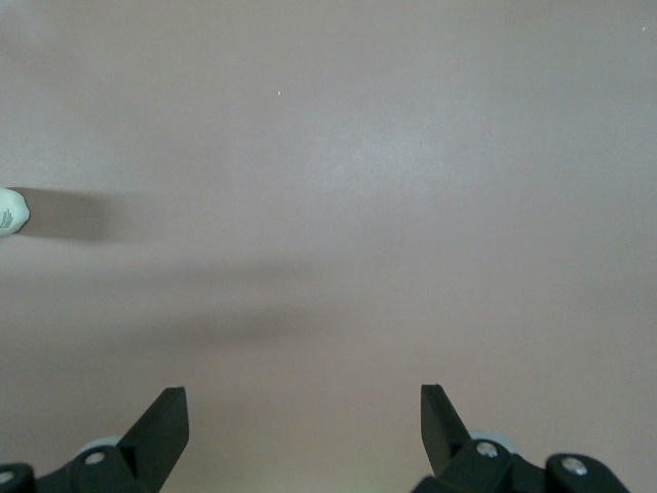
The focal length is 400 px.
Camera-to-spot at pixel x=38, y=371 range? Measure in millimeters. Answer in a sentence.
From the look of it, the spot at pixel x=38, y=371 is 641 millimeters from the camera.
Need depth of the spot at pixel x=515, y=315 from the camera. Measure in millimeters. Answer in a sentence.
Measured from the camera, the spot at pixel x=515, y=315 is 657 millimeters away.
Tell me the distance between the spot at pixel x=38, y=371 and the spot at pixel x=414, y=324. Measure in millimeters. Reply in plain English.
Straight-line distance, the spot at pixel x=38, y=371 to the spot at pixel x=414, y=324: 618 millimeters.
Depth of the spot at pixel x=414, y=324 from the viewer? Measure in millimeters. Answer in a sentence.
The spot at pixel x=414, y=324 sits 654 millimeters from the camera.
